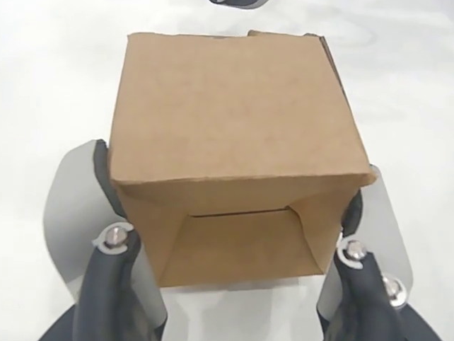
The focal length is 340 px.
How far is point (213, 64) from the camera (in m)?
0.126
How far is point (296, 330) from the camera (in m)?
0.159
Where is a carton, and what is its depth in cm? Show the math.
Position in the image: (235, 130)
Edges: (107, 160), (367, 157)
Span in the image = √((367 − 107)² + (160 − 157)²) = 260 px
Physical span ≈ 7.6 cm
Distance from the camera = focal length × physical span ÷ span in the image = 340 × 7.6 ÷ 260 = 9.9 cm
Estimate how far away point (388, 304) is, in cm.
7.5
